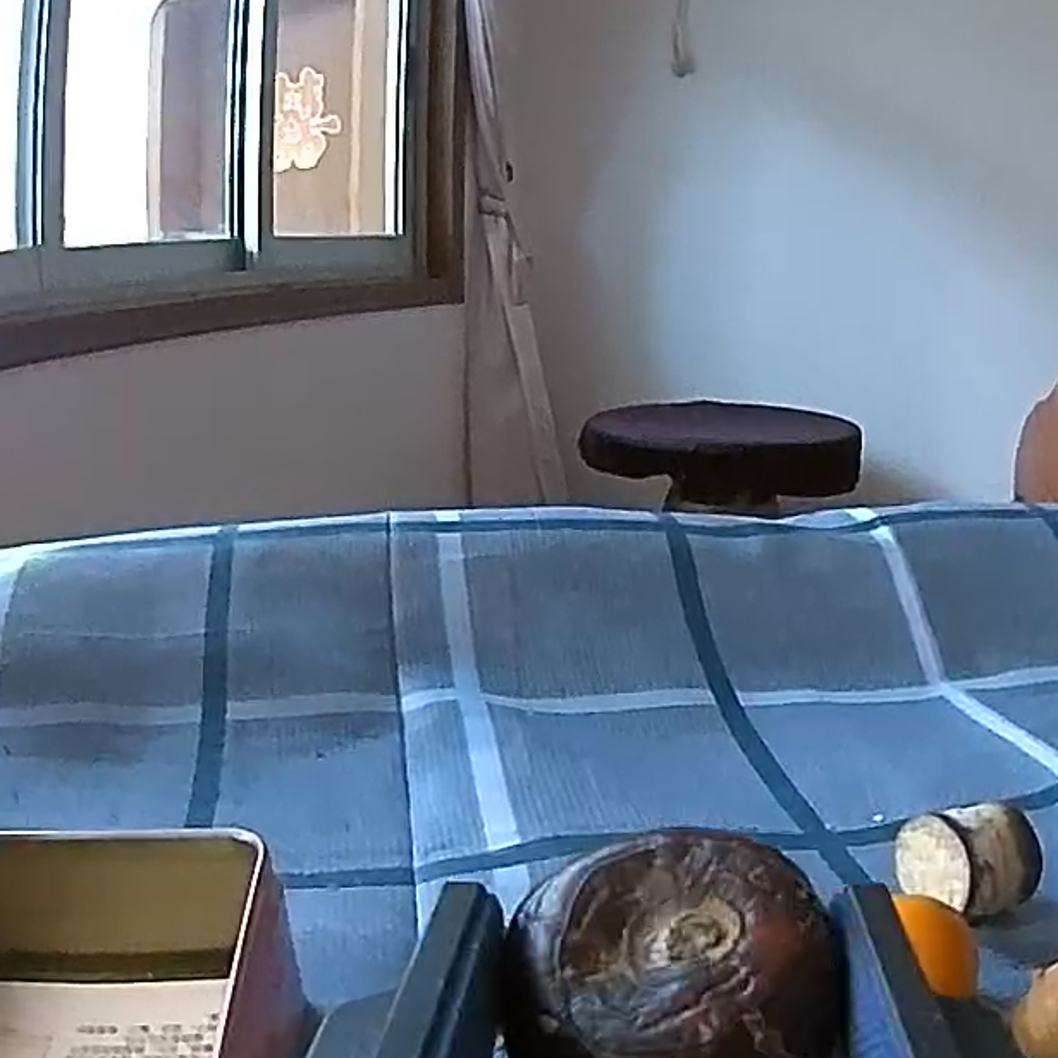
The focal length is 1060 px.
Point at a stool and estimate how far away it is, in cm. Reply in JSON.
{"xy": [725, 451], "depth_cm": 215.8}
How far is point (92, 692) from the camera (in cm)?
38.7
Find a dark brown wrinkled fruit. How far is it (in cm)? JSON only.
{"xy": [676, 971], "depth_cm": 10.5}
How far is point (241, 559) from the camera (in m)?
0.445
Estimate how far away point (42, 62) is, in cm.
117.2
